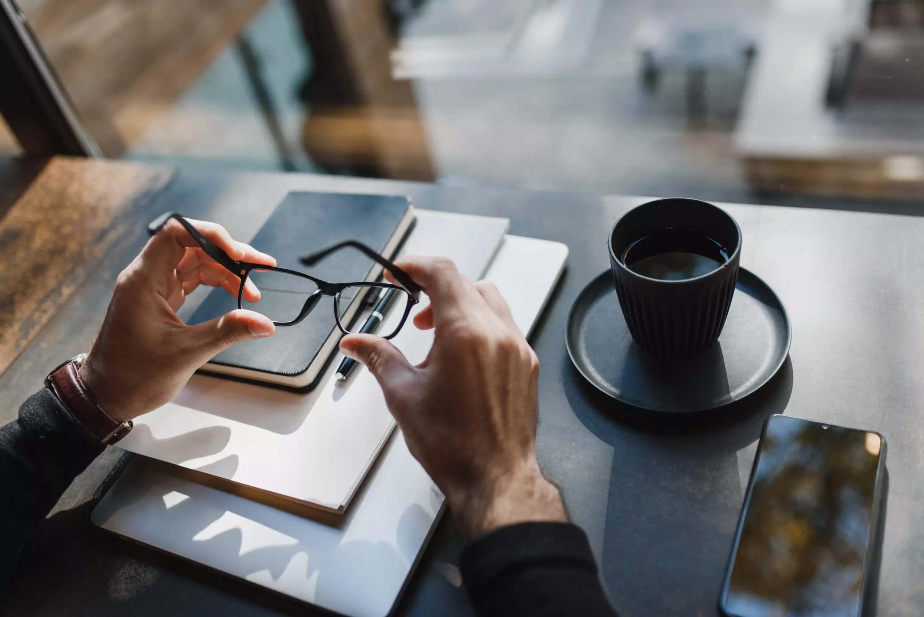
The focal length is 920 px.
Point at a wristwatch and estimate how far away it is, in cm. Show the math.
Pixel: (84, 402)
Opposite edges: (55, 368), (116, 440)
Apparent size = √((116 − 55)² + (440 − 368)²) = 94 px
Actual size ≈ 6.2 cm
Distance from the camera = focal length × actual size ÷ apparent size = 920 × 6.2 ÷ 94 = 60.7 cm
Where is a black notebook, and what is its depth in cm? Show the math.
Pixel: (341, 267)
Opposite edges: (243, 378), (369, 195)
Apparent size = √((369 − 243)² + (378 − 195)²) = 222 px
Actual size ≈ 16.1 cm
Distance from the camera = focal length × actual size ÷ apparent size = 920 × 16.1 ÷ 222 = 66.7 cm
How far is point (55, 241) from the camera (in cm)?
83.8
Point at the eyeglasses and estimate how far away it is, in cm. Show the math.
Pixel: (309, 288)
Opposite edges: (150, 233), (410, 308)
Apparent size = √((410 − 150)² + (308 − 233)²) = 271 px
Actual size ≈ 18.8 cm
Distance from the camera = focal length × actual size ÷ apparent size = 920 × 18.8 ÷ 271 = 63.8 cm
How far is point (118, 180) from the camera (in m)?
0.90
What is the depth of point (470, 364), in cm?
51.5
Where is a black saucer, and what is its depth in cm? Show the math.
Pixel: (683, 379)
Opposite edges: (568, 353), (788, 349)
Apparent size = √((788 − 568)² + (353 − 349)²) = 220 px
Actual size ≈ 13.7 cm
Distance from the camera = focal length × actual size ÷ apparent size = 920 × 13.7 ÷ 220 = 57.3 cm
